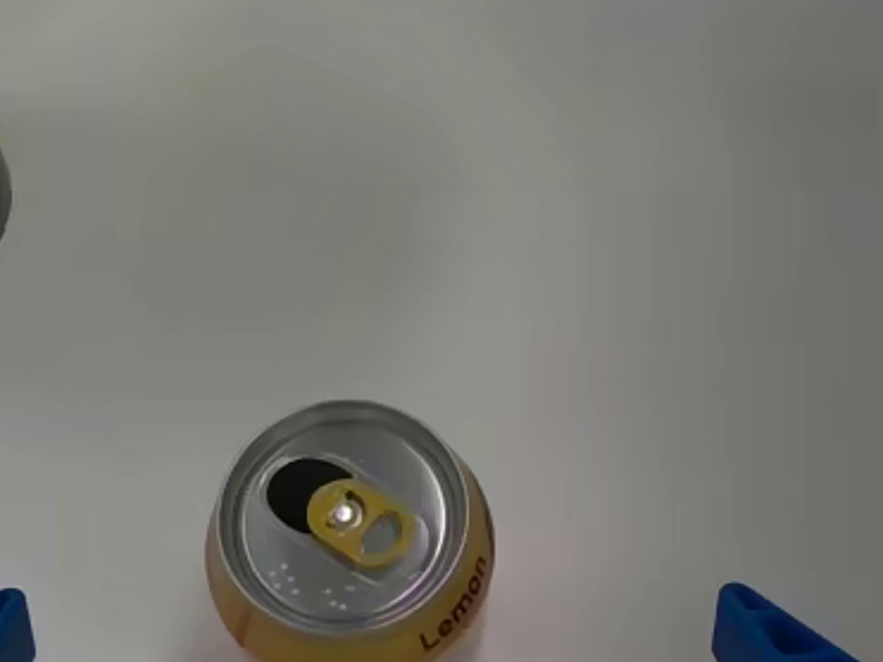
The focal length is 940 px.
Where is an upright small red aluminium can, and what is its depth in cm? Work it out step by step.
Position in the image: (348, 582)
Opposite edges: (205, 559), (484, 607)
Size in pixels = sqrt((484 - 205)^2 + (607 - 559)^2) = 283 px
Actual size ≈ 6.2 cm
Depth = focal length * actual size / size in pixels = 940 * 6.2 / 283 = 20.6 cm
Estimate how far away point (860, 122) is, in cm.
44.0
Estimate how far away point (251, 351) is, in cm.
37.9
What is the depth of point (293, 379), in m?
0.371
